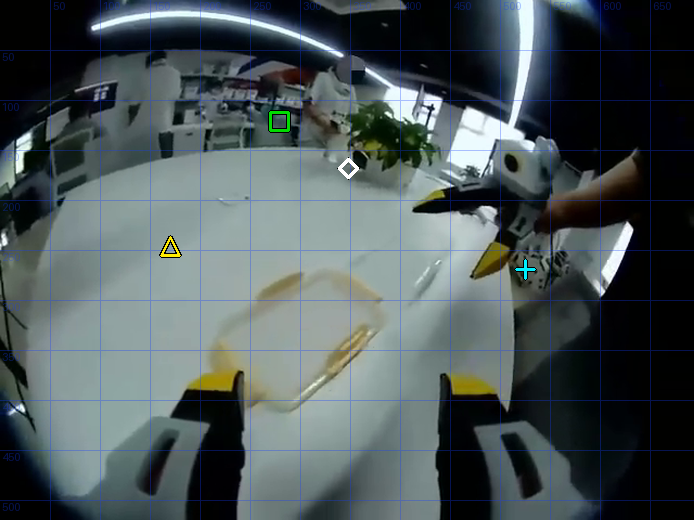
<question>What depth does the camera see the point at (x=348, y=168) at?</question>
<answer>Around 94.5 centimetres</answer>
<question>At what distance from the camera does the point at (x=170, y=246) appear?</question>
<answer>Around 27.0 centimetres</answer>
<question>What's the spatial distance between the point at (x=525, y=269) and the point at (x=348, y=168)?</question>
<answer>Around 354.7 centimetres</answer>
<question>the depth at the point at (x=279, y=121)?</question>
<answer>Around 281.5 centimetres</answer>
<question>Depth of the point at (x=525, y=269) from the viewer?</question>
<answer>Around 288.5 centimetres</answer>
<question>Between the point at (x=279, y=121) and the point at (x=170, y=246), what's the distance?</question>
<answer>Around 340.2 centimetres</answer>
